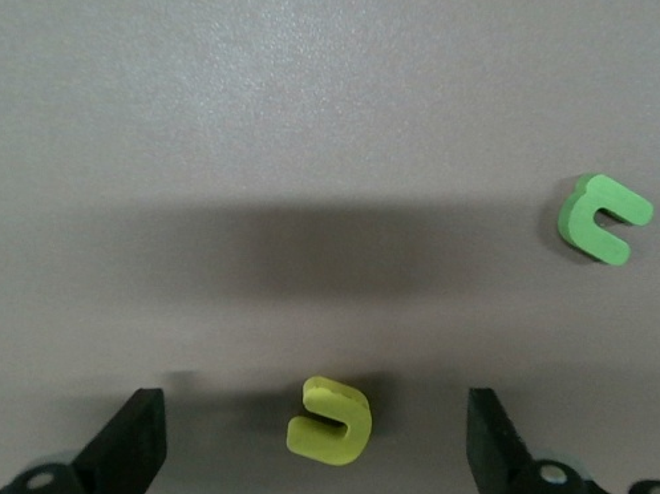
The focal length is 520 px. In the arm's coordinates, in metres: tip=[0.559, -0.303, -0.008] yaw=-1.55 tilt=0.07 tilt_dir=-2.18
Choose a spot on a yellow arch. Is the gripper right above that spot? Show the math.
Yellow arch: pixel (328, 420)
Going straight down, the gripper lands at: (317, 399)
Offset right in the picture ~ 0.003 m
Offset up in the picture ~ -0.008 m
Picture right, in the arm's axes = (cos(yaw), sin(yaw)) = (cos(-1.55), sin(-1.55)) = (0.021, -1.000)
Picture up, in the arm's axes = (-sin(yaw), cos(yaw)) = (1.000, 0.021)
Move = offset right * picture right + offset up * picture up = 0.003 * (0.021, -1.000) + (-0.008) * (1.000, 0.021) = (-0.008, -0.003) m
Goal = tip + move = (0.559, -0.303) + (-0.008, -0.003) = (0.551, -0.306) m
Distance to move = sqrt((-0.008)**2 + (-0.003)**2) = 0.009 m
Lined up (within 0.02 m)? 0.009 < 0.02, so yes
